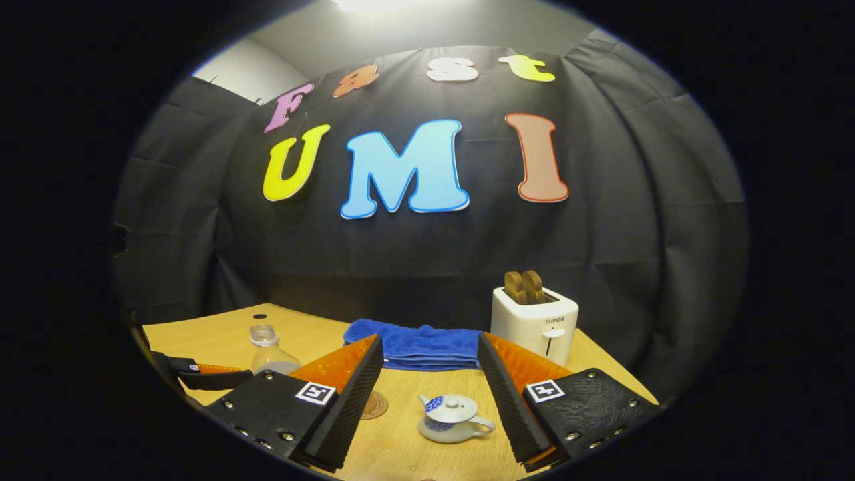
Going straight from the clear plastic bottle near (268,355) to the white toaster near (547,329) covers 0.358 meters.
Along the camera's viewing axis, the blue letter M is 0.525 meters out.
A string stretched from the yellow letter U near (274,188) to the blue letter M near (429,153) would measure 0.550 meters.
